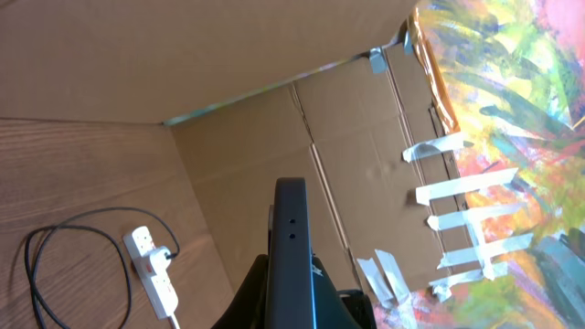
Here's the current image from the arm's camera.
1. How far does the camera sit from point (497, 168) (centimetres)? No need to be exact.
The depth is 97 centimetres.
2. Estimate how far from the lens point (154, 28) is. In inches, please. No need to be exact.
Roughly 14 inches from the viewpoint.
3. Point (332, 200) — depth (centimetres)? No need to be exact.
Roughly 100 centimetres.
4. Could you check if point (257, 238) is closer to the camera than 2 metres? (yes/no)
Yes.
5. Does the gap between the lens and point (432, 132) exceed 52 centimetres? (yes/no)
Yes.
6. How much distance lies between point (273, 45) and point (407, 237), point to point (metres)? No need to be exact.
0.77 metres
